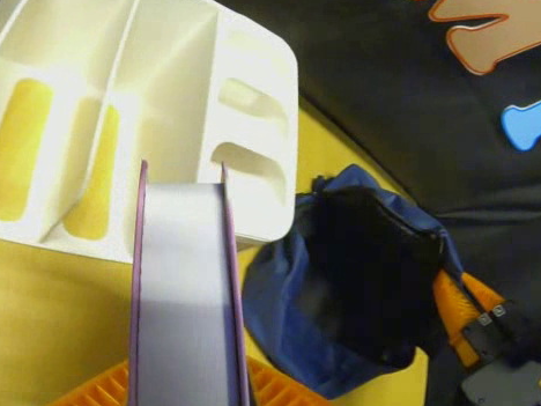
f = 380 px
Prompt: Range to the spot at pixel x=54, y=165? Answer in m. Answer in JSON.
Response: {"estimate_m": 0.306}

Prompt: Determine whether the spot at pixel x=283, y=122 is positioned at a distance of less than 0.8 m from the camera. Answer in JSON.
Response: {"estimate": true}

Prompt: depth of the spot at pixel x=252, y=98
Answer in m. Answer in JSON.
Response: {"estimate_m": 0.337}

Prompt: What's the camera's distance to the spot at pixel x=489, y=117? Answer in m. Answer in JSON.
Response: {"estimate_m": 0.638}

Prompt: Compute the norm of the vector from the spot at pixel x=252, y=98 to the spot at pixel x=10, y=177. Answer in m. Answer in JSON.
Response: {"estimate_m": 0.240}

